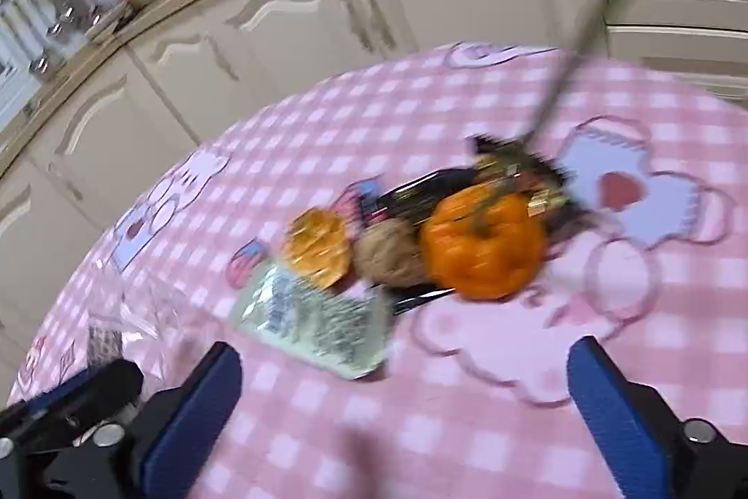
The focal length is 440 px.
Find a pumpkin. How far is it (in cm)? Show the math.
Pixel: (490, 258)
Edges: (429, 272), (534, 217)
Span in the image = sqrt((534 - 429)^2 + (272 - 217)^2) = 119 px
Actual span ≈ 4.2 cm
Depth = focal length * actual span / span in the image = 440 * 4.2 / 119 = 15.5 cm
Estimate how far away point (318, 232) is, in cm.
19.2
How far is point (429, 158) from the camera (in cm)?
21.8
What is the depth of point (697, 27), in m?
0.483
